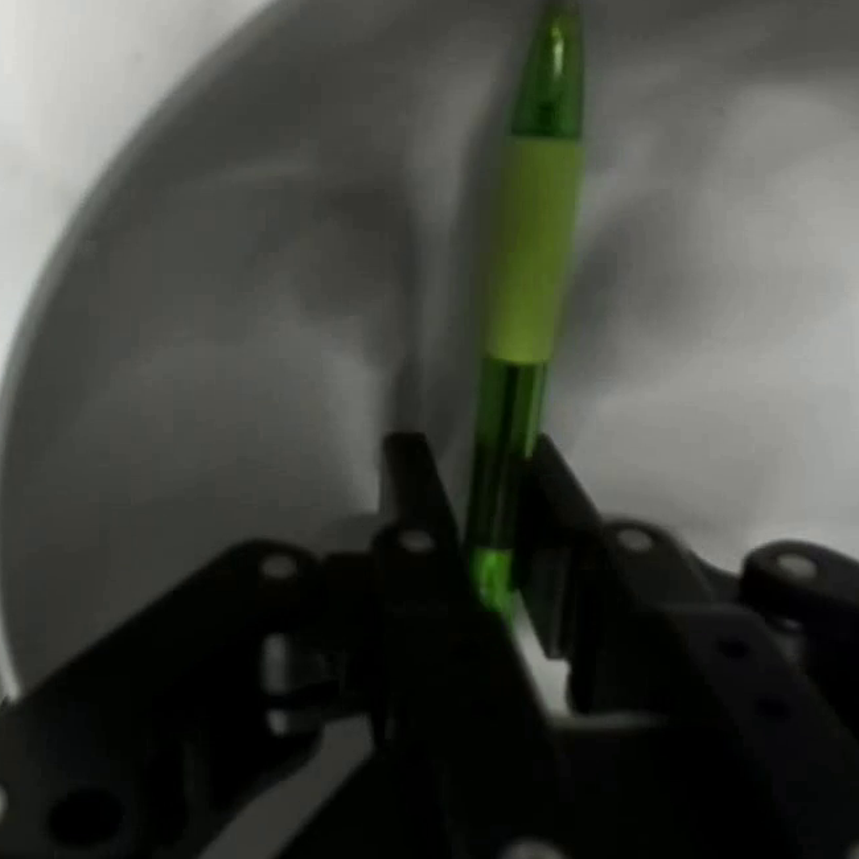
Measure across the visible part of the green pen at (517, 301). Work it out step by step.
Physical size ≈ 1.1 cm
Endpoints: (487, 297), (560, 307)
Size in pixels = √((560 - 487)² + (307 - 297)²) = 74 px
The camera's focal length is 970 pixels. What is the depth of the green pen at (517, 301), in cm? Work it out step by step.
Depth = focal length · physical size / size in pixels = 970 · 1.1 / 74 = 14.4 cm
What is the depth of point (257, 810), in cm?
14.5
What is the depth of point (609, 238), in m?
0.15
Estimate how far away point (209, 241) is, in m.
0.12
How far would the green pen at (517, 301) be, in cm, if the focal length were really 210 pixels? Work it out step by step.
Depth = focal length · physical size / size in pixels = 210 · 1.1 / 74 = 3.1 cm
